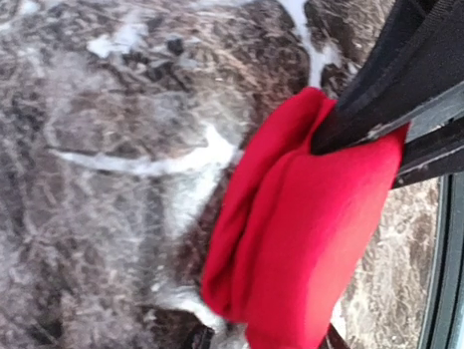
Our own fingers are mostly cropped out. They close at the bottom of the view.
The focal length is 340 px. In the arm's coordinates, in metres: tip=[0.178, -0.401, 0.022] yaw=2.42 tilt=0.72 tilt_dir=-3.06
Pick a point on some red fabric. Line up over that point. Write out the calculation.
Red fabric: at (299, 217)
Where the gripper would land: (261, 335)
Offset right in the picture ≈ 0.003 m
Offset up in the picture ≈ 0.036 m
Picture right, in the arm's axes = (cos(yaw), sin(yaw)) = (cos(2.42), sin(2.42)) = (-0.751, 0.661)
Picture up, in the arm's axes = (-sin(yaw), cos(yaw)) = (-0.661, -0.751)
Move = offset right * picture right + offset up * picture up = 0.003 * (-0.751, 0.661) + 0.036 * (-0.661, -0.751) = (-0.026, -0.025) m
Target = tip + move = (0.178, -0.401) + (-0.026, -0.025) = (0.152, -0.426) m
Length of the move = sqrt((-0.026)^2 + (-0.025)^2) = 0.036 m
Lined up already (within 0.02 m)? 0.036 >= 0.02, so no
